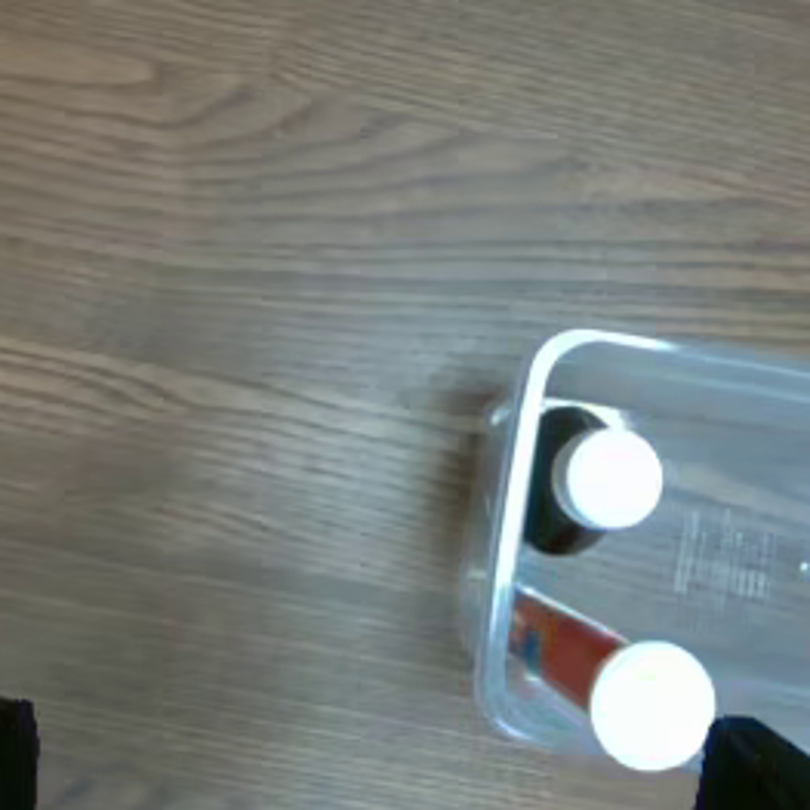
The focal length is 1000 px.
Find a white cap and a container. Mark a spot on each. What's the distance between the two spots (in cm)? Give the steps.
White cap: pixel (651, 706), depth ≈ 26.7 cm
Container: pixel (762, 577), depth ≈ 41.9 cm
Difference across the image ≈ 9.1 cm
Depth difference = 41.9 − 26.7 = 15.2 cm
Straight-line distance = √(difference across the image² + depth difference²) = √(9.1² + 15.2²) = 17.7 cm
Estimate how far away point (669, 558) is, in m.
0.42
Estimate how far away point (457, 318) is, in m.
0.41
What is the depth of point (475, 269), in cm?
41.7
